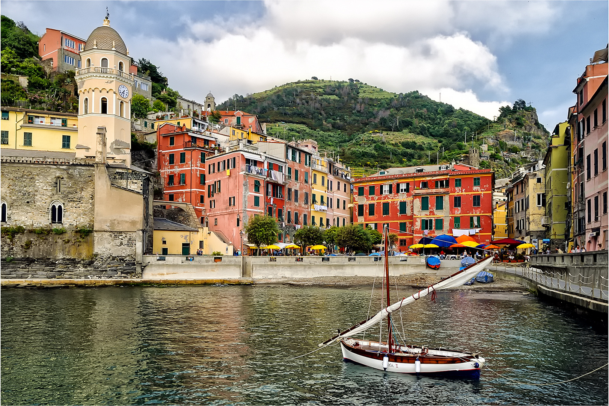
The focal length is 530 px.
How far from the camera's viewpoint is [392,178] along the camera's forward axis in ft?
241

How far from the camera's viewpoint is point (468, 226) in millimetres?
67938

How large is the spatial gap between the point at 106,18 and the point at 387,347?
5561cm

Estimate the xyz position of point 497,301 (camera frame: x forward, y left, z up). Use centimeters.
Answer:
(4134, -1498, -763)

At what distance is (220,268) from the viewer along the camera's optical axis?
54.0 metres

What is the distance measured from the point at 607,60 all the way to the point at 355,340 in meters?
34.2

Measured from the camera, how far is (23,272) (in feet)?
168

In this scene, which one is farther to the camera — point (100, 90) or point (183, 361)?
point (100, 90)

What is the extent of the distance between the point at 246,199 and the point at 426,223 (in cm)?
2435

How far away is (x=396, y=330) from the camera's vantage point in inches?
1085

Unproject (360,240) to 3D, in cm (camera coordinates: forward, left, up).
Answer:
(6450, -680, -457)

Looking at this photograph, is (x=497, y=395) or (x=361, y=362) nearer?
(x=497, y=395)

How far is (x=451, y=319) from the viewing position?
32281 mm

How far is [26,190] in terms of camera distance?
174ft

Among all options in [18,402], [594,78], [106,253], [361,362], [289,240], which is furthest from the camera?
[289,240]

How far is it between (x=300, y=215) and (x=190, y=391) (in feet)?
180

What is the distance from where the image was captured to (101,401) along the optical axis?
16.9 metres

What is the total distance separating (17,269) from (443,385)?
151ft

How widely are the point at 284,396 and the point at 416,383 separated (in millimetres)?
4880

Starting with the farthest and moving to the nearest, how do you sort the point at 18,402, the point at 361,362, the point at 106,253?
the point at 106,253 > the point at 361,362 > the point at 18,402

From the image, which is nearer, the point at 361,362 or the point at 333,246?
the point at 361,362

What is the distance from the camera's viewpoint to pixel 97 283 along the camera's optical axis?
51.6m

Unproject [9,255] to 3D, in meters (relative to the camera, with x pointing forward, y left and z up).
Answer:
(51.56, 28.58, -5.04)
